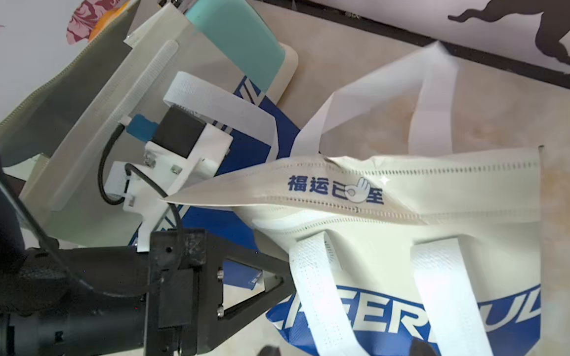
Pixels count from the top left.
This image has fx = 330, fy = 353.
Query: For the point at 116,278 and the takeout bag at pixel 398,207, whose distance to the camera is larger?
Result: the point at 116,278
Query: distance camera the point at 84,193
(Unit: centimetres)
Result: 29 cm
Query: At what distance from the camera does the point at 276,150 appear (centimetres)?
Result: 34 cm
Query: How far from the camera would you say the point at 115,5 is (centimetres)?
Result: 61 cm
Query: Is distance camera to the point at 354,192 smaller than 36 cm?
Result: yes
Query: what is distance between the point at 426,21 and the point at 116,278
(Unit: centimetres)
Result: 49 cm
